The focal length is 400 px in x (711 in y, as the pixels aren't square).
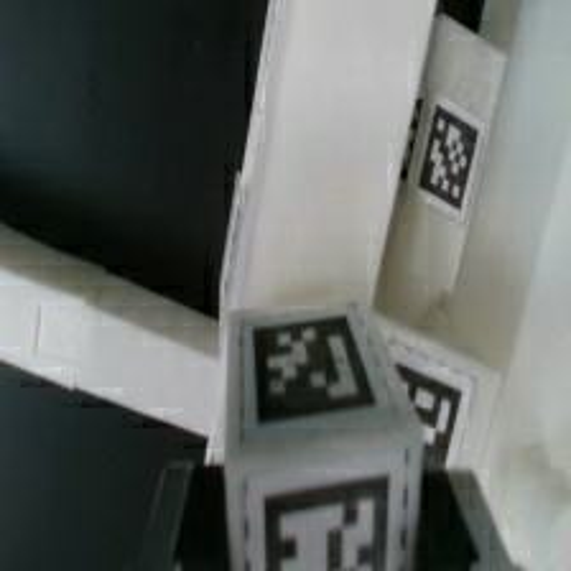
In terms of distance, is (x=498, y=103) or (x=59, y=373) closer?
(x=498, y=103)

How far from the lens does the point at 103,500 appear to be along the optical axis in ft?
0.649

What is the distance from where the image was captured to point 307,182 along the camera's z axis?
9.1 cm

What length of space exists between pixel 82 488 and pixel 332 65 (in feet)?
0.571

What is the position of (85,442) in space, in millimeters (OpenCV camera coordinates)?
(-97, 43, 192)

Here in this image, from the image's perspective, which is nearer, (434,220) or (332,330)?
(332,330)

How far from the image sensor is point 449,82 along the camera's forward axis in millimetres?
168

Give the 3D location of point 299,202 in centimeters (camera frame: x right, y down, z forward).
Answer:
(0.2, -1.0, 9.2)

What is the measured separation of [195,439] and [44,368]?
7.1 cm

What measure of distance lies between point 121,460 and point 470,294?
162 mm

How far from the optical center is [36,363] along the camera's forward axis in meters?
0.154

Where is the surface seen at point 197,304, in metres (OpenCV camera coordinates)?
(-0.044, 0.006, 0.191)

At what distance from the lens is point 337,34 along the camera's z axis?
88mm

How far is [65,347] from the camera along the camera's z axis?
0.508ft

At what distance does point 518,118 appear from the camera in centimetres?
11.6

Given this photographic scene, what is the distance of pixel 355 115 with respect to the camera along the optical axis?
9.1 cm

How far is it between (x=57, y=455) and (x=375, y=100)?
0.178 metres

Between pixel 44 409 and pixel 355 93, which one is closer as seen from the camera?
pixel 355 93

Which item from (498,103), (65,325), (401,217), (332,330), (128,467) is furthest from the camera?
(128,467)

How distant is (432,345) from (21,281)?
0.470ft

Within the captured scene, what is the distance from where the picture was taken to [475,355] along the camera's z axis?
0.113 m

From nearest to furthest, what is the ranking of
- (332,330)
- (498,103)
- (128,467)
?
(332,330) → (498,103) → (128,467)
